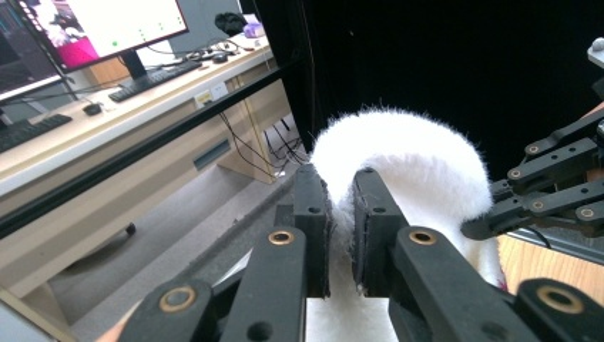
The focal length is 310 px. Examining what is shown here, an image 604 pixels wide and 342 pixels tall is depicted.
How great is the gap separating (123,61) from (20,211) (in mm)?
982

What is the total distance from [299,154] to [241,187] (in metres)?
0.43

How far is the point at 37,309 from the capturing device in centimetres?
115.3

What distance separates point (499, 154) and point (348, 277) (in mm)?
1406

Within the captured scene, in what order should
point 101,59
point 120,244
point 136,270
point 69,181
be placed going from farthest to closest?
1. point 120,244
2. point 136,270
3. point 101,59
4. point 69,181

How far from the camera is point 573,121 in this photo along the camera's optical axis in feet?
3.35

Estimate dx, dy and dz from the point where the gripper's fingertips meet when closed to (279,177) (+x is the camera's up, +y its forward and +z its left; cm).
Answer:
(-3.5, 173.6, 13.5)

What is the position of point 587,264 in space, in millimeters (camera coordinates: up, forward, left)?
(-141, 459, -430)

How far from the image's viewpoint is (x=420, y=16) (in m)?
1.14

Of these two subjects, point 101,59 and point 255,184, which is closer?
point 101,59

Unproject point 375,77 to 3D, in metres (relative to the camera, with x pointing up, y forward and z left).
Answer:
(0.432, 1.435, -0.347)

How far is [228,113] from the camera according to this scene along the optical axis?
151.6 cm

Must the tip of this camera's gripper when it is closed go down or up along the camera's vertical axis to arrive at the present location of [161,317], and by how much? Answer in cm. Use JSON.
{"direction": "down", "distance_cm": 1.8}

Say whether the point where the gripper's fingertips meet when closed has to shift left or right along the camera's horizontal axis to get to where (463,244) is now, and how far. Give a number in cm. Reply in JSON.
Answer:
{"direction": "right", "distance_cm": 9.9}

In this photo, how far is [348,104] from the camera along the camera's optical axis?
5.317ft

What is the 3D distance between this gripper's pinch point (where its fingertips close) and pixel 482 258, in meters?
0.16

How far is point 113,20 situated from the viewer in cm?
131.4

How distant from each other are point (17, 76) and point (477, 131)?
1839mm

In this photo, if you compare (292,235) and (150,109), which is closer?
(292,235)

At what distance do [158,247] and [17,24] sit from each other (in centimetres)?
109.0

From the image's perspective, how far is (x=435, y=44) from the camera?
1.17m

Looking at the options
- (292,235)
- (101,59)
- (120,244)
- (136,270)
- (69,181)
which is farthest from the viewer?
(120,244)

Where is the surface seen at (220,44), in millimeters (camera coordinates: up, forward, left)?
(715, 1749, 459)

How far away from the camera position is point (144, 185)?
4.266 feet

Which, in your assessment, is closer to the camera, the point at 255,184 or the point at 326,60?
the point at 326,60

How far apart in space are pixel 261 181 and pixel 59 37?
1.13 metres

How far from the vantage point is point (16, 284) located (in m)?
1.07
